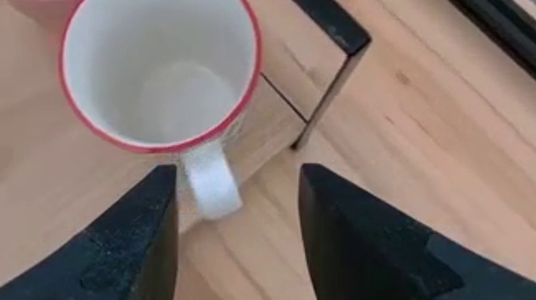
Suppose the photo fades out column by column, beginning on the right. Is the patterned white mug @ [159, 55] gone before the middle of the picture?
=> No
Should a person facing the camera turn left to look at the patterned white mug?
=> No
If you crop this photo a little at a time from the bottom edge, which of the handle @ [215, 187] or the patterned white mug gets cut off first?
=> The handle
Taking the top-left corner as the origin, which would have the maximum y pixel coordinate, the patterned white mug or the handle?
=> The handle
